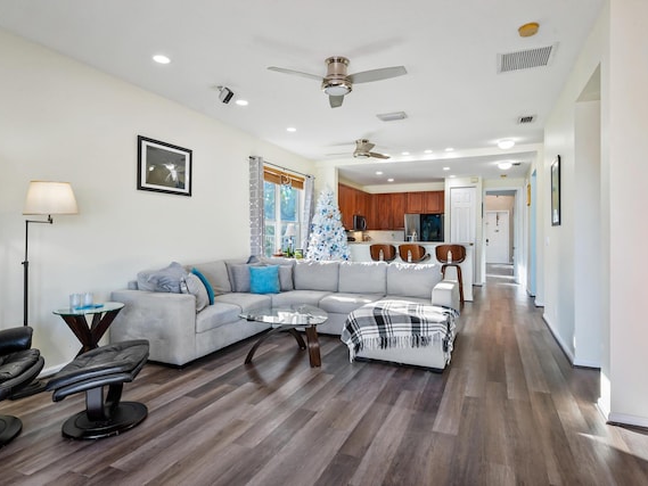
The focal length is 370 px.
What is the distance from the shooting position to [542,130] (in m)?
5.34

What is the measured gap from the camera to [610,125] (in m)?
2.34

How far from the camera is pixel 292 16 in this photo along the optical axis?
2.66 metres

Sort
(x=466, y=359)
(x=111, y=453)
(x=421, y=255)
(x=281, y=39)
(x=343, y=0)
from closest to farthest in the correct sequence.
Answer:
(x=111, y=453), (x=343, y=0), (x=281, y=39), (x=466, y=359), (x=421, y=255)

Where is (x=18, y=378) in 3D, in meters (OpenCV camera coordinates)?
(-1.73, 0.77, 2.17)

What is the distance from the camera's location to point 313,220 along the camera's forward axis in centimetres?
712

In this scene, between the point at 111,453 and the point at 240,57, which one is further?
the point at 240,57

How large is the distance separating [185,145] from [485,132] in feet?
13.8

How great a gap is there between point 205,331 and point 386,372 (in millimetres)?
1726

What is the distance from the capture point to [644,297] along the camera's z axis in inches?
89.5

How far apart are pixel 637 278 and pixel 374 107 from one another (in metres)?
3.18

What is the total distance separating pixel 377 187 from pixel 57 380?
367 inches

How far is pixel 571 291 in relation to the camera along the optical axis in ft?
11.7

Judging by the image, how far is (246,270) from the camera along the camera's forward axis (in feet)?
16.1

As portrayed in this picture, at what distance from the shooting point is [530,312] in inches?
221

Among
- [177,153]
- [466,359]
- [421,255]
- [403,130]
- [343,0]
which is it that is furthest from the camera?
[421,255]

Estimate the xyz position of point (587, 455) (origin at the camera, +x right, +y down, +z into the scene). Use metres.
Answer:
(1.42, 1.15, 1.99)

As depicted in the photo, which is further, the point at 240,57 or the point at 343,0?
the point at 240,57

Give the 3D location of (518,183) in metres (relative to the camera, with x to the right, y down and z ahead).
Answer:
(4.79, -1.46, 9.10)

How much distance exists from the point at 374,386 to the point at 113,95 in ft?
12.1

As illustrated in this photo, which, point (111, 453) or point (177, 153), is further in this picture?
point (177, 153)

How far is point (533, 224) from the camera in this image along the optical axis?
6.74 metres

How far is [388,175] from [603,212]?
21.4 ft
